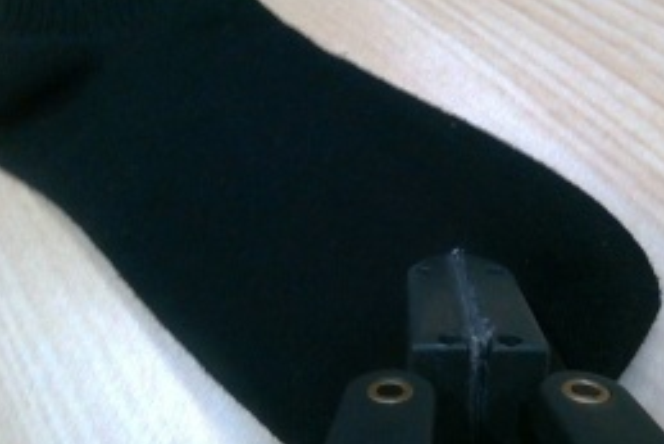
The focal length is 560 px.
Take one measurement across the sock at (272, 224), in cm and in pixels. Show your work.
Actual span: about 8.1 cm
Edges: (195, 355), (363, 73)
Span in pixels = sqrt((363 - 195)^2 + (355 - 73)^2) = 328 px
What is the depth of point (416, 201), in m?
0.110
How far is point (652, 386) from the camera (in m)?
0.105
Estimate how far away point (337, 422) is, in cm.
6.6
